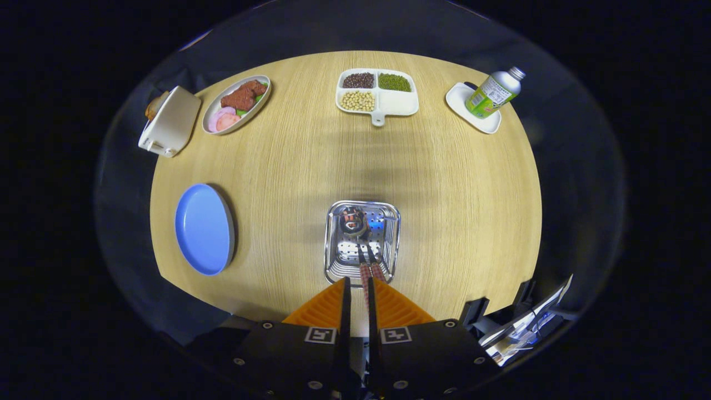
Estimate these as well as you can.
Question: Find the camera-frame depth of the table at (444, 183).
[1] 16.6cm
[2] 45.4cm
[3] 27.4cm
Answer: [3]

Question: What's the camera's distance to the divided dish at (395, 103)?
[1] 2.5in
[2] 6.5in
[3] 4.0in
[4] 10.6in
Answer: [4]

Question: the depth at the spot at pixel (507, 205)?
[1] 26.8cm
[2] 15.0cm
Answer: [1]

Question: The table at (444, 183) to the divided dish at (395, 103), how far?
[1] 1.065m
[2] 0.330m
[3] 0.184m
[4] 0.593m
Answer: [3]

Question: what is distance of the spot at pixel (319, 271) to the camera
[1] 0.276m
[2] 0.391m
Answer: [1]

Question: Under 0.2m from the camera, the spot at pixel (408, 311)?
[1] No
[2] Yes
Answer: [2]

